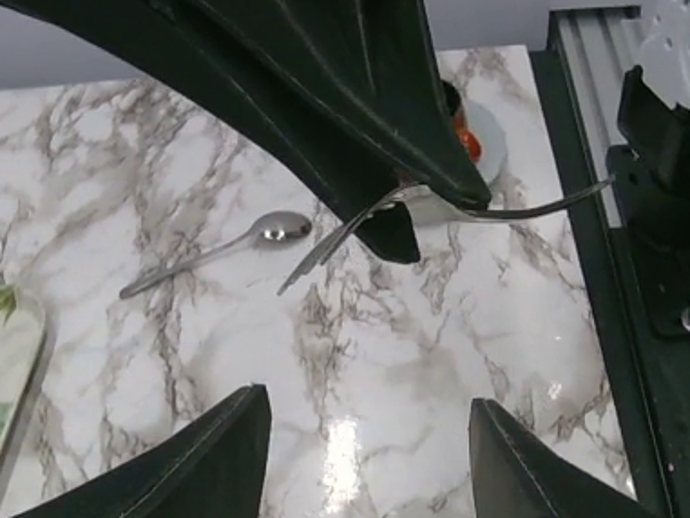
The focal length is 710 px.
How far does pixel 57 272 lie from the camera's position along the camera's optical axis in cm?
60.3

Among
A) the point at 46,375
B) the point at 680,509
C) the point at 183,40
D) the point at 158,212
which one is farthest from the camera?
the point at 158,212

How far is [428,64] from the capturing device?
0.201 m

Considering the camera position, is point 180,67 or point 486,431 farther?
point 180,67

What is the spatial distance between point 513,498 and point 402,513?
0.361 meters

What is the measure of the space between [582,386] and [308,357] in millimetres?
194

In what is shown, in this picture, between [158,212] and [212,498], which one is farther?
[158,212]

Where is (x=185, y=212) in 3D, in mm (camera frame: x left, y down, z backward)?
(137, -39, -631)

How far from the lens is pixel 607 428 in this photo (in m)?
0.449

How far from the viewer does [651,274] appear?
51.8cm

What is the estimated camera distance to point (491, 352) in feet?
1.637

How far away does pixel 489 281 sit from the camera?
0.540m

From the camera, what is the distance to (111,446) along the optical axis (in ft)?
1.598

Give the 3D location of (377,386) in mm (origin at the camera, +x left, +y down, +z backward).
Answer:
(-23, 90, -491)

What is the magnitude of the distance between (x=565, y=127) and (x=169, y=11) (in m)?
0.531

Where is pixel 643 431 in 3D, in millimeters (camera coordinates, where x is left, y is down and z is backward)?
(-196, 113, -446)

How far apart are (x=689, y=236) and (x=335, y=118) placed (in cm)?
41.5

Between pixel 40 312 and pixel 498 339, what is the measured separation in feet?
1.164

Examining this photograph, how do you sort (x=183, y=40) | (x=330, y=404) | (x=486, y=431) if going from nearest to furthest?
(x=486, y=431)
(x=183, y=40)
(x=330, y=404)

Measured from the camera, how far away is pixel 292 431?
47.7 centimetres

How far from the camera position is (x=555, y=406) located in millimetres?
464

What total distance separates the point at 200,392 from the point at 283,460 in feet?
0.281

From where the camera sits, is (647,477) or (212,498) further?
(647,477)
